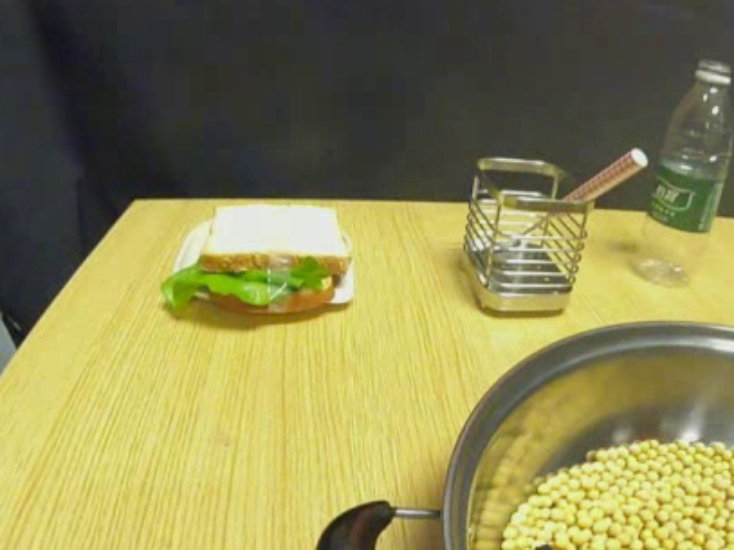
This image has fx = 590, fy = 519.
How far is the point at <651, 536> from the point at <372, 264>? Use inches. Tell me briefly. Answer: About 13.7 in apart.
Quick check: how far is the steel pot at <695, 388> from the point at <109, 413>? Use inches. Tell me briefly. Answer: Roughly 12.9 in in a straight line.
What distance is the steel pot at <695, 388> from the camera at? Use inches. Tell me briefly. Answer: Its depth is about 10.7 in.
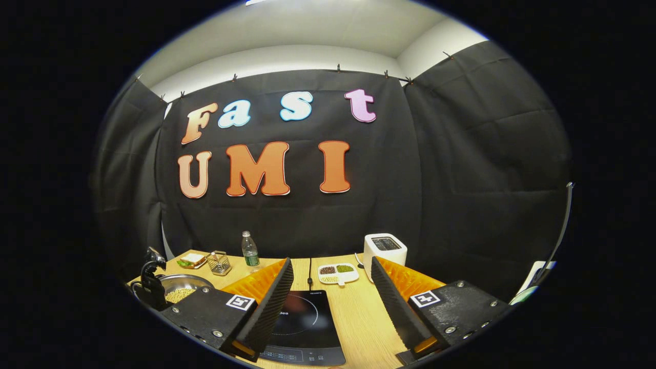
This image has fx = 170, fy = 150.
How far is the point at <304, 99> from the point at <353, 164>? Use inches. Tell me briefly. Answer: About 20.5 in apart.
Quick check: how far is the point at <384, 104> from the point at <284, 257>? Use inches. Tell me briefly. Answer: Roughly 46.9 in in a straight line.
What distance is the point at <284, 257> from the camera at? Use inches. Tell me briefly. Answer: Its depth is about 31.1 in.
